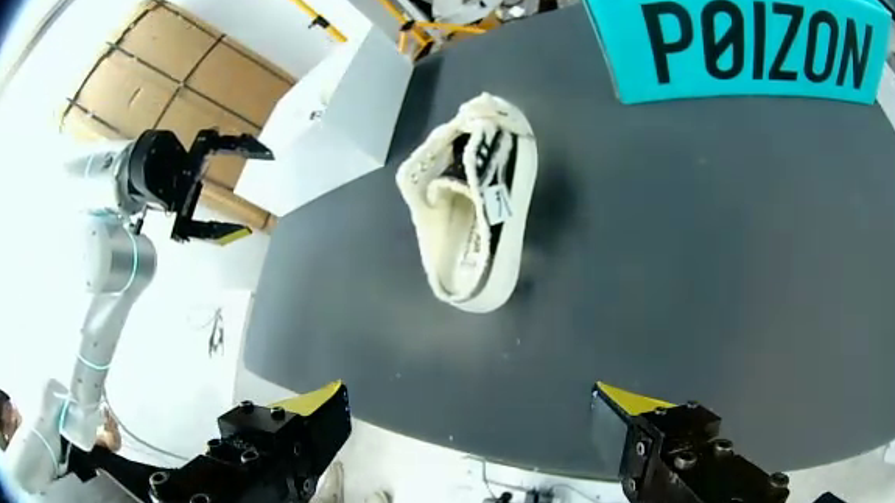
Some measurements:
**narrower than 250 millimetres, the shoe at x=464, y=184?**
yes

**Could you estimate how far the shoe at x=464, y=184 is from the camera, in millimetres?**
approx. 292 millimetres

